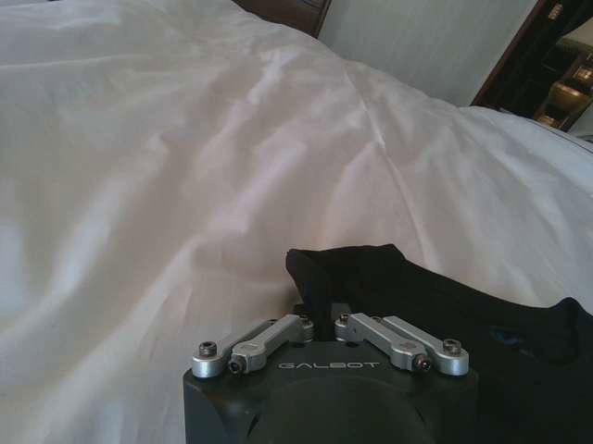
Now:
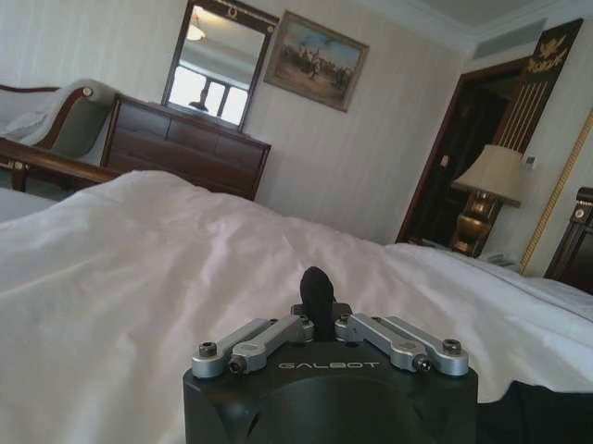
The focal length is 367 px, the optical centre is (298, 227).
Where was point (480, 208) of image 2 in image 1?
[585, 75]
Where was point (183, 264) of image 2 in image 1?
[229, 81]
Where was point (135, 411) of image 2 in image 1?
[162, 209]
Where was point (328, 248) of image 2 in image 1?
[395, 95]
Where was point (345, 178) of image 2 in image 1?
[422, 27]
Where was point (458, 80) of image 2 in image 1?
out of view
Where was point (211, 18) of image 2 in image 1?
out of view
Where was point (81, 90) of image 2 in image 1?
out of view
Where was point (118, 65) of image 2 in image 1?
out of view
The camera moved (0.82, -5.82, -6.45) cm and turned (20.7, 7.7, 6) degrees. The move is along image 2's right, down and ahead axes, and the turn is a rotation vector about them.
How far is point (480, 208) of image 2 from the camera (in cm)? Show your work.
Match in image 1: (585, 75)
Lens distortion: small
Corrected for the turn = (585, 75) rotated by (-20.7, -7.7, -6) degrees = (486, 200)
Disparity in y = 200 - 208 = -8 px, too small to triangulate
Depth by eye ≈ 239.7 cm
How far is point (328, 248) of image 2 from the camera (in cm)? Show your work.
Match in image 1: (395, 95)
Lens distortion: small
Corrected for the turn = (395, 95) rotated by (-20.7, -7.7, -6) degrees = (333, 228)
Disparity in y = 228 - 248 = -20 px
Pixels from centre = 228 - 227 = 1 px
Depth = (focal length · move down - pixels from centre · move ahead) / disparity = (367 · (-5.82) - 1 · (-6.45)) / (-20) = (-2135.94 - (-6.45)) / (-20) = -2129.49 / (-20) = 106.5 cm
